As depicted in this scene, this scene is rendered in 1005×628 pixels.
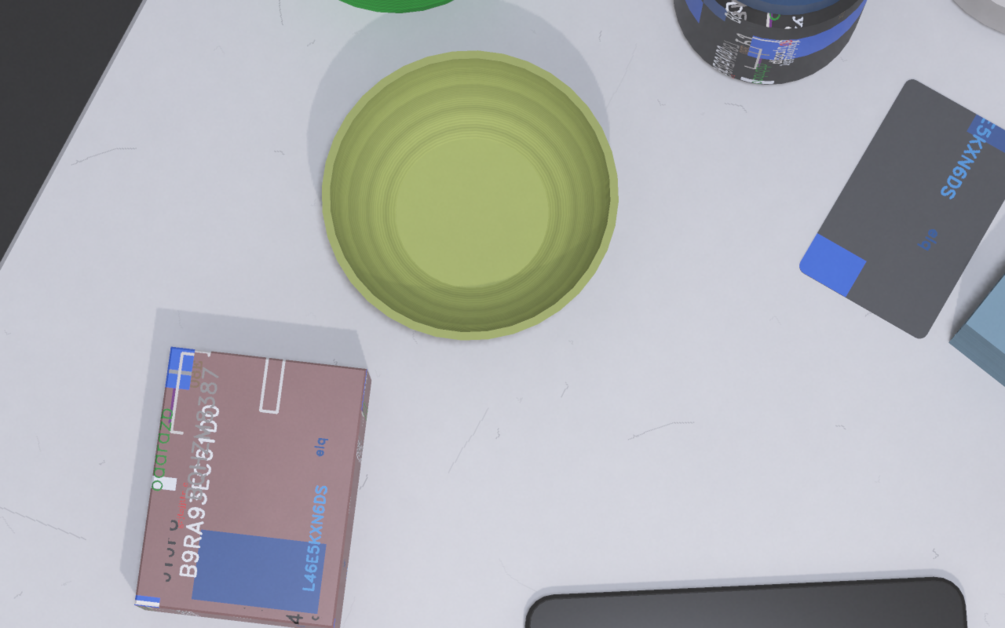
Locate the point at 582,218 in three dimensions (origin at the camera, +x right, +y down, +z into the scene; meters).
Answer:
(0.030, -0.035, 0.989)

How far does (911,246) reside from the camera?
3.278ft

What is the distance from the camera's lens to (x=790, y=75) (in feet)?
3.267

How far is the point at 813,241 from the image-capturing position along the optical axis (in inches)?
39.36

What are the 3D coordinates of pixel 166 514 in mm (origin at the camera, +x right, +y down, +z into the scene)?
(-120, 72, 957)

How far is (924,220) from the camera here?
100.1 centimetres

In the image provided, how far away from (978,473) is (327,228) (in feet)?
0.837

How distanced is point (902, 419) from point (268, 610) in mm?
243

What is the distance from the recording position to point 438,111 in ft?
3.278

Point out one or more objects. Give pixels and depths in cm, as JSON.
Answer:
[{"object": "card", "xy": [912, 210], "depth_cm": 100.1}]

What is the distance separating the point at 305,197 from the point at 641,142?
0.128 metres

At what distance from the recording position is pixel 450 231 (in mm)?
999

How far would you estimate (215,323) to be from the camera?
998 mm

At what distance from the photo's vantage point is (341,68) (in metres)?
1.015

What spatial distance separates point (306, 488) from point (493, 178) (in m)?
0.139
